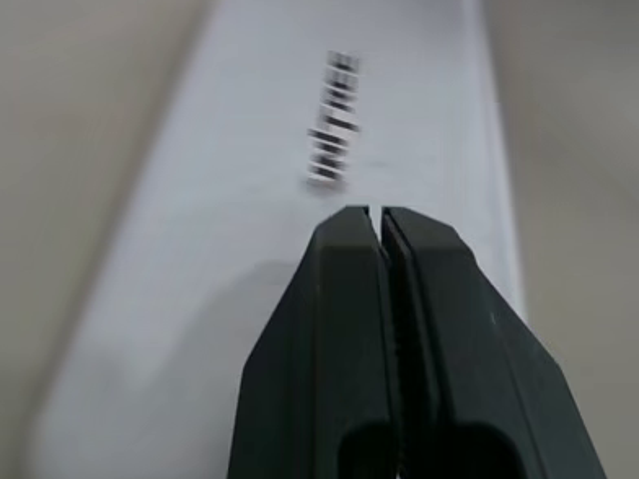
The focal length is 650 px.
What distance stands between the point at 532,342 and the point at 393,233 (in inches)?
0.88

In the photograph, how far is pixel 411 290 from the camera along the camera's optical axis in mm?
72

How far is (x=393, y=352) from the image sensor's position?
0.217ft

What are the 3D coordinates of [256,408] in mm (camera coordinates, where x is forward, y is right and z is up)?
(65, -6, -16)

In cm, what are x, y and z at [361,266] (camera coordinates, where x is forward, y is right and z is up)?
(7.5, 0.5, -0.3)

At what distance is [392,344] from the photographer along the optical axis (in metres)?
0.067

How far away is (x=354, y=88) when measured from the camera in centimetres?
14.5

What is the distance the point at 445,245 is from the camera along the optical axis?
7.9cm

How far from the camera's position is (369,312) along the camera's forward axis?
69 mm

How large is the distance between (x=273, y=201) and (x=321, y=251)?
0.163ft

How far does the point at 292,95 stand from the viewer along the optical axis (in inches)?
5.65

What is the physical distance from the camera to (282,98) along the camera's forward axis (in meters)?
0.143

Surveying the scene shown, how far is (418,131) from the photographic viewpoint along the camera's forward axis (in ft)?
0.453

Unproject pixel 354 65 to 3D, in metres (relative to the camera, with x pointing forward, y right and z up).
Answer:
(0.150, 0.008, 0.041)
